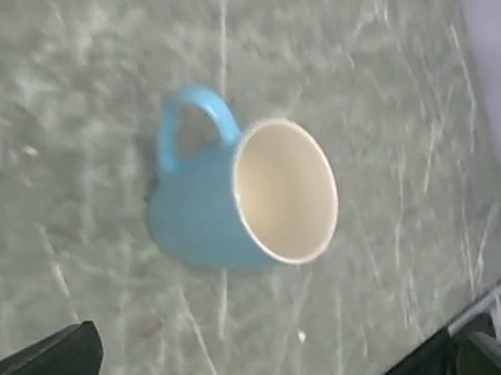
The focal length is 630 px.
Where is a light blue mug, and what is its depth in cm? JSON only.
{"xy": [273, 192], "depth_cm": 39.9}
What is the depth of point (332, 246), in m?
0.538
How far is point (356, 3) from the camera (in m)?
0.597
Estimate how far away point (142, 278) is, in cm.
39.9
